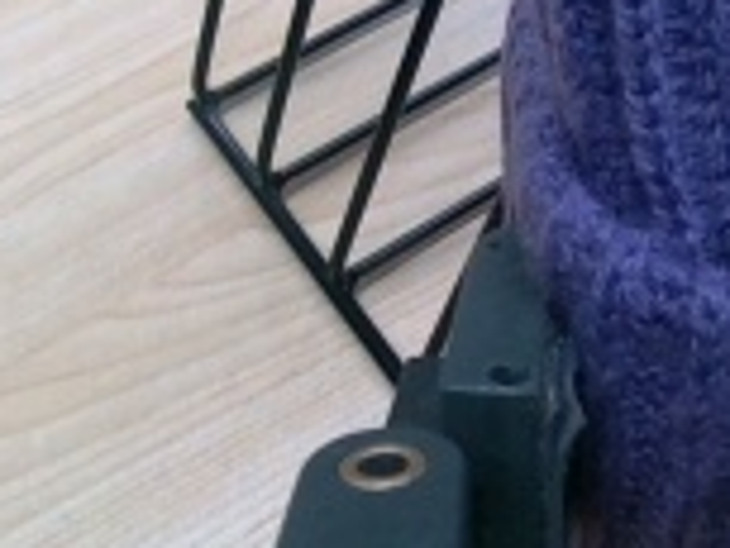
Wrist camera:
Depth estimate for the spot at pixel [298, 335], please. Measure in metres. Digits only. 0.228
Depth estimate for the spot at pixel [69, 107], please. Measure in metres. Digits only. 0.268
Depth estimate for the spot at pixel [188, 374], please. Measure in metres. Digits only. 0.228
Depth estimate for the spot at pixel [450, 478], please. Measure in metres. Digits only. 0.067
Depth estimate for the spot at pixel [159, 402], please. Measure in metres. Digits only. 0.225
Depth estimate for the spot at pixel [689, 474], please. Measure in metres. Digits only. 0.077
